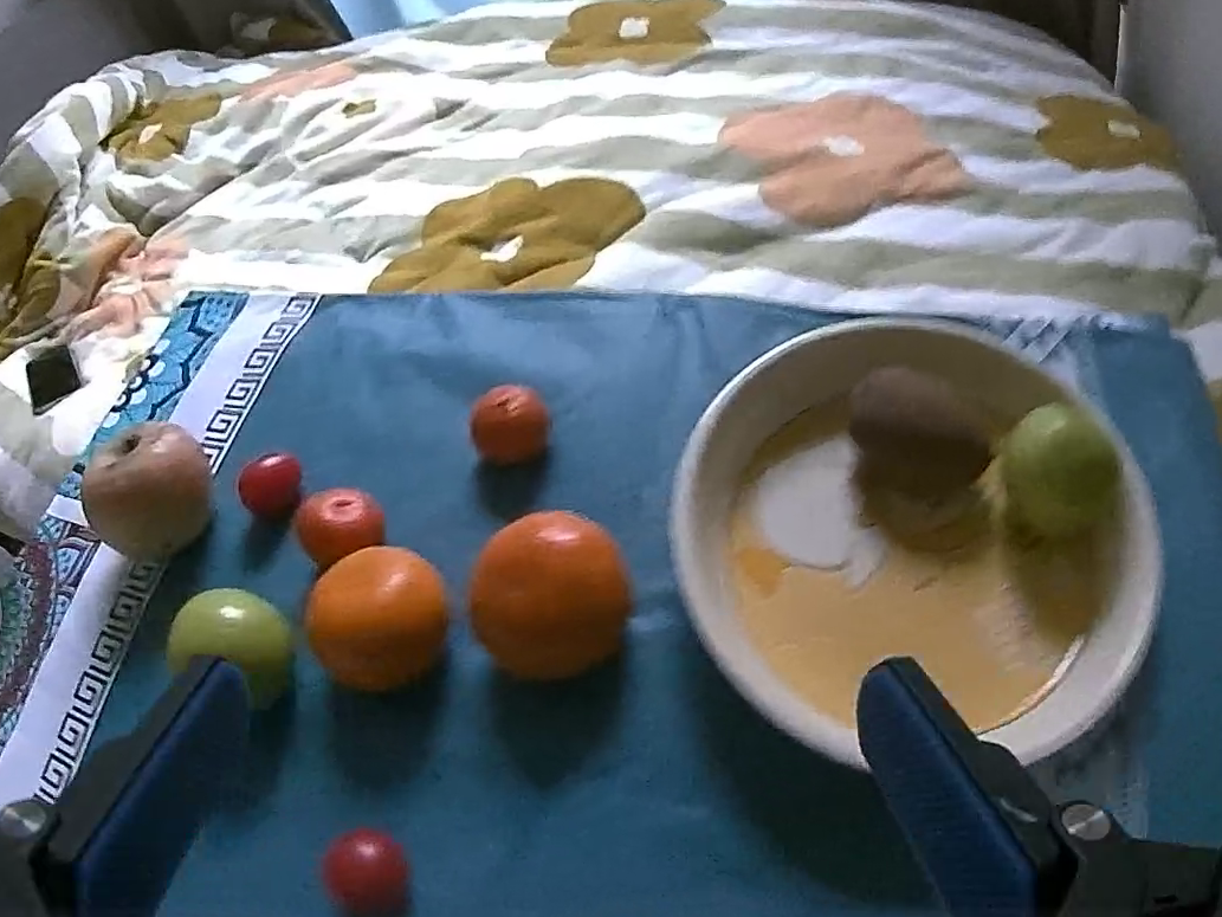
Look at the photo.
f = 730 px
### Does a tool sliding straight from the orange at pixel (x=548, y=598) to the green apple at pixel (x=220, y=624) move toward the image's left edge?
yes

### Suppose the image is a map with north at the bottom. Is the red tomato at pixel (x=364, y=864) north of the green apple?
yes

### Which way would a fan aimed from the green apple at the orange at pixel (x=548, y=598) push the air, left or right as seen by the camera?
right

